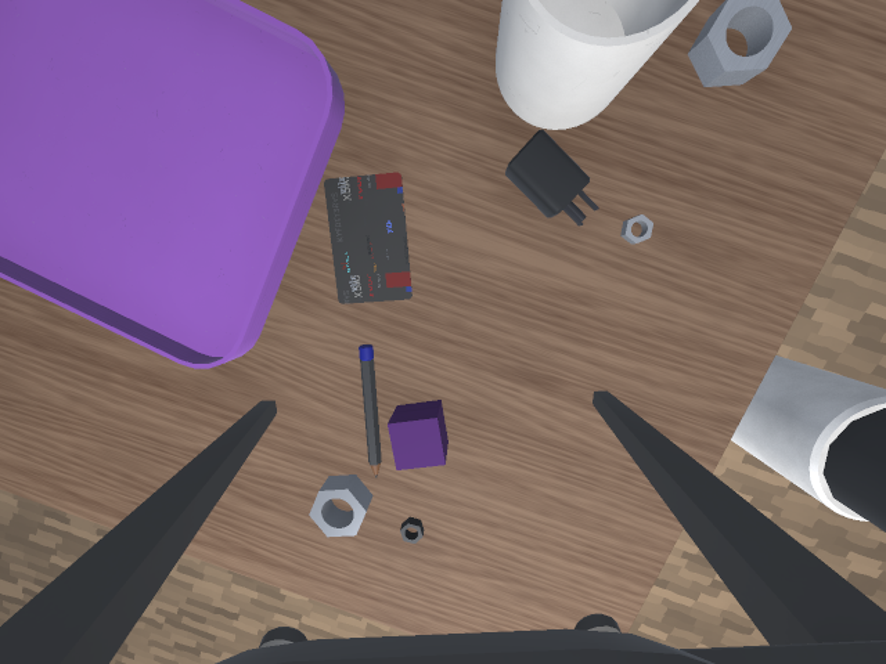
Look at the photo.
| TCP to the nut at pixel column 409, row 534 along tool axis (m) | 0.118 |
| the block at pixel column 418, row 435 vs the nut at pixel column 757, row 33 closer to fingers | block |
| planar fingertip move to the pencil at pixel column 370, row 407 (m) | left 0.047, down 0.080 |
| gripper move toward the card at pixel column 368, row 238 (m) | left 0.045, up 0.038, forward 0.160 |
